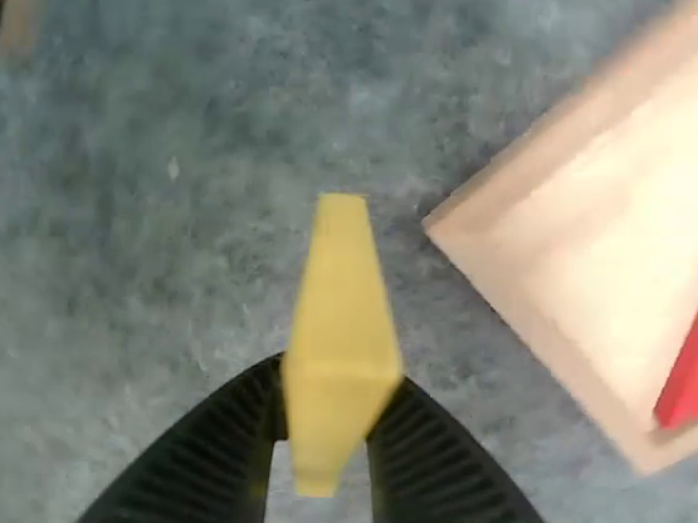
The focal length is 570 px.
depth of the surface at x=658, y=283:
6.7 in
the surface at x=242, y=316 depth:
6.9 in
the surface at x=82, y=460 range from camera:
7.8 in
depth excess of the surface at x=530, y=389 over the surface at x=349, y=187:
1.2 in
